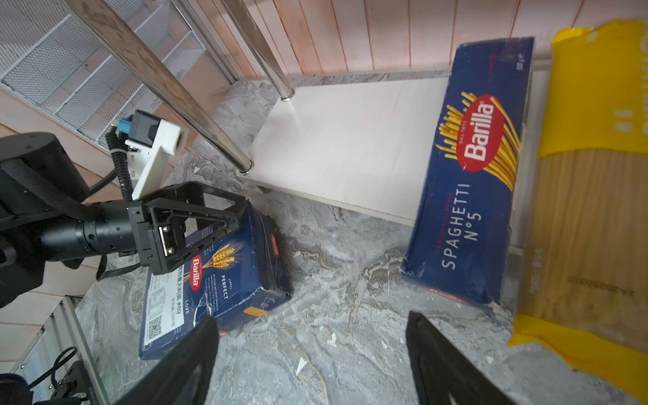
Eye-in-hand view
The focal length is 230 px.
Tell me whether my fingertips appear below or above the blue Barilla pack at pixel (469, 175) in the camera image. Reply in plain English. The fingertips appear below the blue Barilla pack at pixel (469, 175) in the camera image.
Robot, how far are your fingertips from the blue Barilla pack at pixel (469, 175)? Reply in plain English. Distance is 7.2 in.
